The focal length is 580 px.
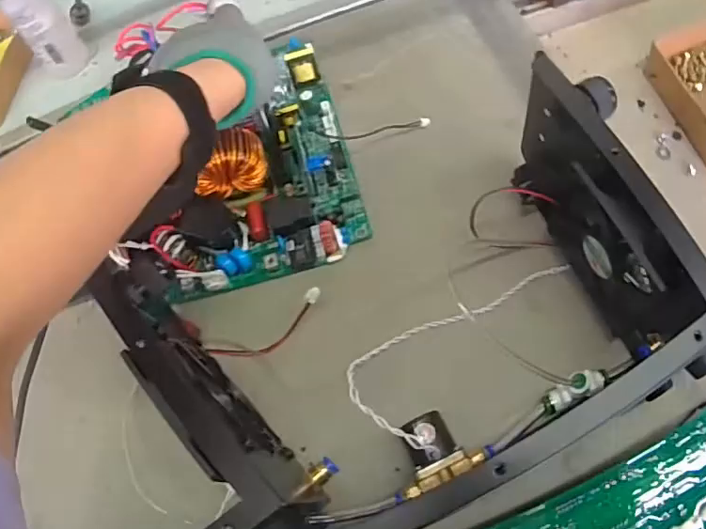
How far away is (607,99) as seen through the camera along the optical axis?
0.31m

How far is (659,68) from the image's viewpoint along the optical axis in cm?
50.0

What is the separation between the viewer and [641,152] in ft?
1.68

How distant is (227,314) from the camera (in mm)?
418

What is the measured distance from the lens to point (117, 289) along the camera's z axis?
308mm

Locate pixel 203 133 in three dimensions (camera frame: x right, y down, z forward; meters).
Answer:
(-0.081, -0.071, 0.299)

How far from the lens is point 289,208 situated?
0.43 meters

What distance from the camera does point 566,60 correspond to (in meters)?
0.56

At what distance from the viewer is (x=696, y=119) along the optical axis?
0.46m

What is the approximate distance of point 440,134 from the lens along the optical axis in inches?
17.81

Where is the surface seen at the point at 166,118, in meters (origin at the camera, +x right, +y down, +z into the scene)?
(-0.091, -0.071, 0.265)
